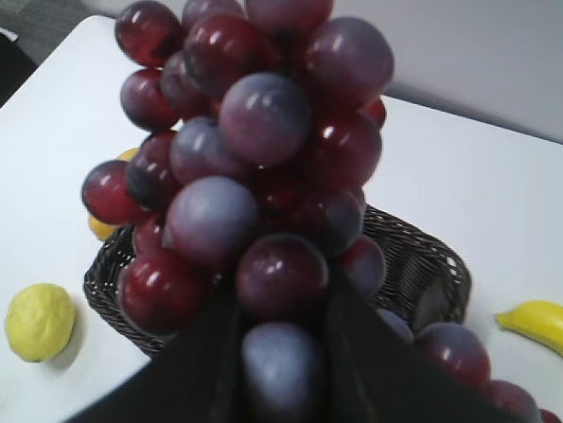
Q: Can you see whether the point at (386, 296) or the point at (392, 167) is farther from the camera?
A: the point at (392, 167)
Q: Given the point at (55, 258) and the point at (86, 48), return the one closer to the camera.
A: the point at (55, 258)
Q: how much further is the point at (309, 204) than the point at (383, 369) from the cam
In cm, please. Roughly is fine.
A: ~4 cm
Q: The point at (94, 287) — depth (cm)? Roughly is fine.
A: ~40 cm
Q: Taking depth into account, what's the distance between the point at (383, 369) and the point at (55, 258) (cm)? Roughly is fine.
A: ~55 cm
